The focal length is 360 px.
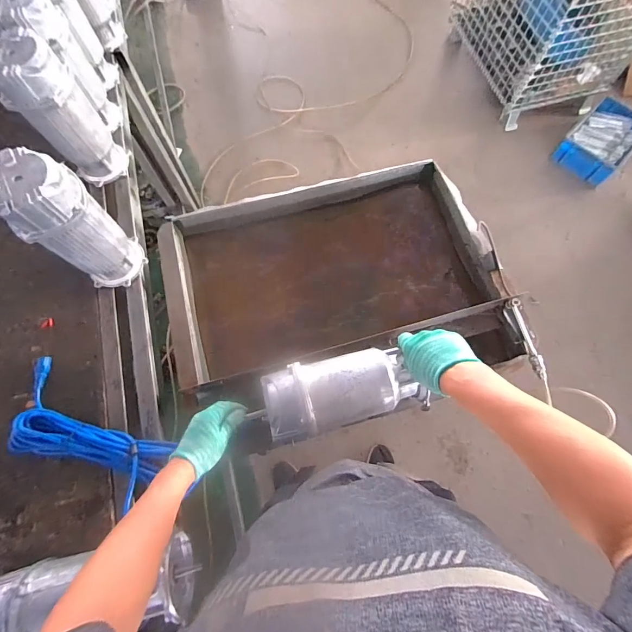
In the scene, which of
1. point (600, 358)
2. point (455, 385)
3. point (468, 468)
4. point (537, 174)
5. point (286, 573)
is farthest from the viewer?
point (537, 174)

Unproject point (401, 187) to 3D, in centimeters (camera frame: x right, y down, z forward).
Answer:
(23.1, -34.8, 97.0)

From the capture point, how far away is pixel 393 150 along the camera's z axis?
197.0 cm

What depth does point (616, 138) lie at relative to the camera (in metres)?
1.95

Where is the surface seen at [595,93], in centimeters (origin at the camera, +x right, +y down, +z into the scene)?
(158.4, -126.0, 203.6)

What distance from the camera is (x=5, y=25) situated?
70.6cm

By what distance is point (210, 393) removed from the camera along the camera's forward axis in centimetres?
75.2

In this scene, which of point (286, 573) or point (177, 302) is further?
point (177, 302)

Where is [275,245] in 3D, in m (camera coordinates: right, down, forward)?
(-0.109, -0.188, 0.958)

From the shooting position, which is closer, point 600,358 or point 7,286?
point 7,286

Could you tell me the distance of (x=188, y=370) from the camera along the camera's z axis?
778mm

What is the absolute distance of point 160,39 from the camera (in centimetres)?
222.0

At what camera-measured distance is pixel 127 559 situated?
0.45 meters

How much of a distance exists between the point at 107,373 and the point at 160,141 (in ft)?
3.33

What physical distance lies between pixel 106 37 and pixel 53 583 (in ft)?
4.38

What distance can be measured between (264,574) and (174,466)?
0.32 meters

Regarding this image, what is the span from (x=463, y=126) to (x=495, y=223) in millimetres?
617

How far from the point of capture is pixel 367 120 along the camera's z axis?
6.751 ft

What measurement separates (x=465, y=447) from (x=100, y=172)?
156.7 centimetres

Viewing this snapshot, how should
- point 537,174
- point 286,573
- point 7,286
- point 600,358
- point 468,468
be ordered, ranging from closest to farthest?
1. point 286,573
2. point 7,286
3. point 468,468
4. point 600,358
5. point 537,174

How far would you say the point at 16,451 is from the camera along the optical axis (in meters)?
0.70

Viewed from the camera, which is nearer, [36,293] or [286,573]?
[286,573]

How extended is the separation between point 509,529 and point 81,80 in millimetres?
1961
